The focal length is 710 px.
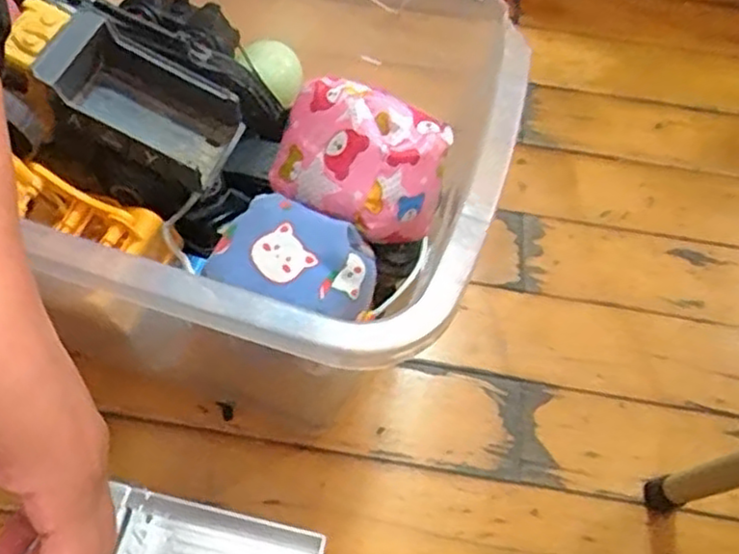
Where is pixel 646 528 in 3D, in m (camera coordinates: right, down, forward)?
(0.187, 0.172, 0.517)

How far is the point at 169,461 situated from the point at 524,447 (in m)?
0.25

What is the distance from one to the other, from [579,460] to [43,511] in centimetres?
40.1

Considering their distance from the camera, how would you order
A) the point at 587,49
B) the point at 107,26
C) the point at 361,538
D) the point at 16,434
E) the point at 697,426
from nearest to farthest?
the point at 16,434 → the point at 107,26 → the point at 361,538 → the point at 697,426 → the point at 587,49

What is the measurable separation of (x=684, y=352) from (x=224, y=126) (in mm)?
393

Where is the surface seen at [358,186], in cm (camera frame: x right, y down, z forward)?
(-0.6, -4.7, 37.0)

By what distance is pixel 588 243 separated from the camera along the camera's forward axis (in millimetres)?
621

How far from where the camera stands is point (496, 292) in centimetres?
58.1

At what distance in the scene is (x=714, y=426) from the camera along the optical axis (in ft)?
1.84

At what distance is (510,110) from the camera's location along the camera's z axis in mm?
377

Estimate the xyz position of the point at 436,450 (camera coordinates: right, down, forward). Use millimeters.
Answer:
(46, 122, 515)

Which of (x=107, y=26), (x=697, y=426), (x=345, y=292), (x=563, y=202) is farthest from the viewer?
(x=563, y=202)

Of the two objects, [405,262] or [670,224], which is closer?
[405,262]

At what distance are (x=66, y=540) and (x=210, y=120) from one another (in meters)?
0.27

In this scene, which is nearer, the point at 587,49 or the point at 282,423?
the point at 282,423

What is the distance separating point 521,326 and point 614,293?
8.7 centimetres

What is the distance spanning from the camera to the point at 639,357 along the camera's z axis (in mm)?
572

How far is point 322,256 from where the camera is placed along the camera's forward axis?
35.7 centimetres

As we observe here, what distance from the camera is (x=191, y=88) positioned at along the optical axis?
41.9 centimetres

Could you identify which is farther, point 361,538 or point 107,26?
point 361,538

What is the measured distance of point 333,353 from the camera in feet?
1.00

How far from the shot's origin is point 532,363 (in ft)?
1.82

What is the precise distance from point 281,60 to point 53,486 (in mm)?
339
